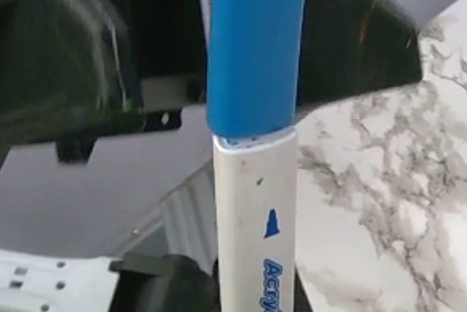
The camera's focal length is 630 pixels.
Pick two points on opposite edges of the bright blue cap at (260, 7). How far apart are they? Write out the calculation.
True size ≈ 1.1 cm
Opposite edges: (212, 6), (302, 9)
Size in pixels = sqrt((302 - 212)^2 + (9 - 6)^2) = 90 px
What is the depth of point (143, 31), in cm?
18.2
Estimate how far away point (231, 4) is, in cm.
7.5
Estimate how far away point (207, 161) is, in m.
0.74
